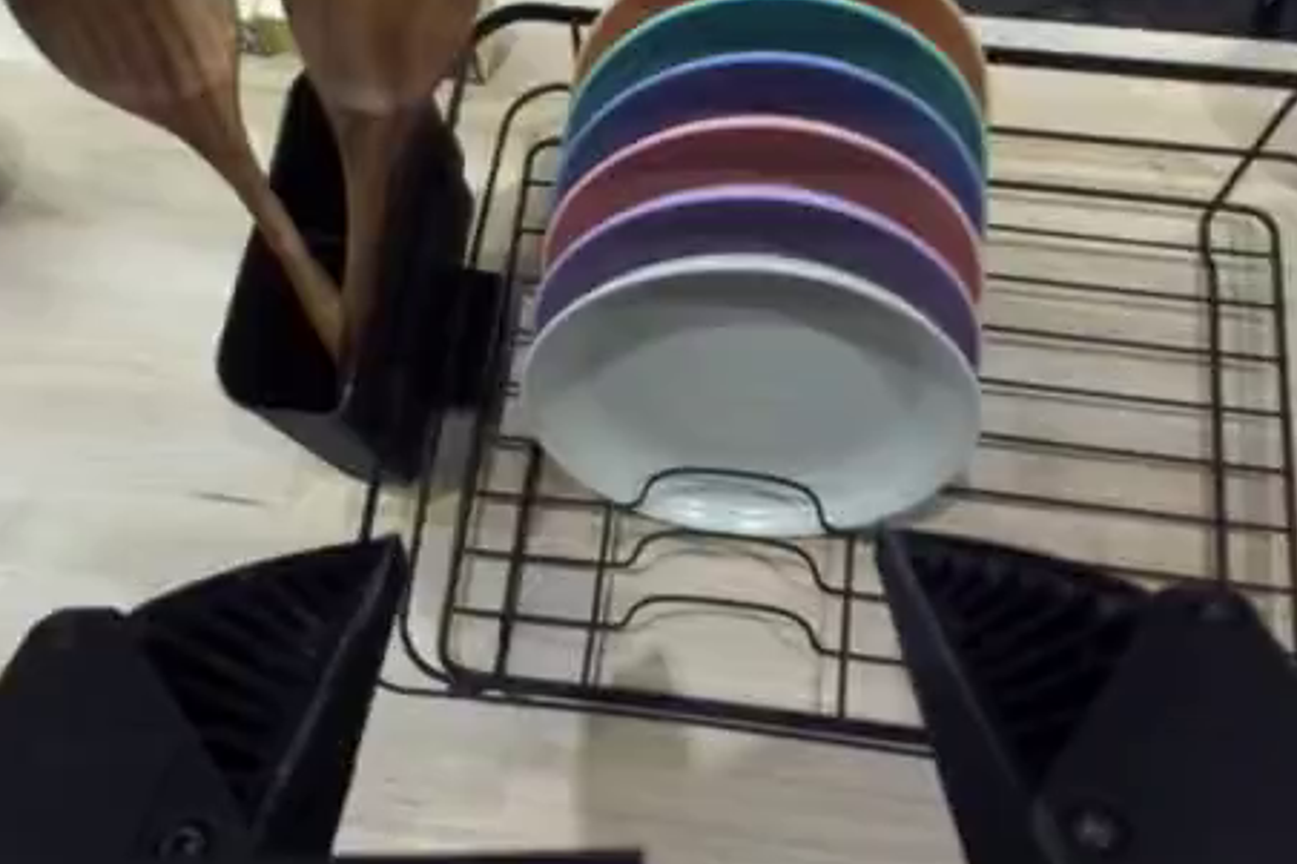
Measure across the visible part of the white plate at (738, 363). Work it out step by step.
True size ~ 17.1 cm
Edges: (526, 396), (977, 396)
Size in the image = 977 - 526 = 451 px
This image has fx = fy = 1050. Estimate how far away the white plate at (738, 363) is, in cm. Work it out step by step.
Distance = focal length * true size / size in the image = 1050 * 17.1 / 451 = 39.8 cm
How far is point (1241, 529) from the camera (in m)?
0.477
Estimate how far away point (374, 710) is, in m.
0.467
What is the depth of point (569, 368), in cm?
41.3
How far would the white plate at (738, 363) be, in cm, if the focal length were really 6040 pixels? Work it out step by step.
Distance = focal length * true size / size in the image = 6040 * 17.1 / 451 = 229.0 cm
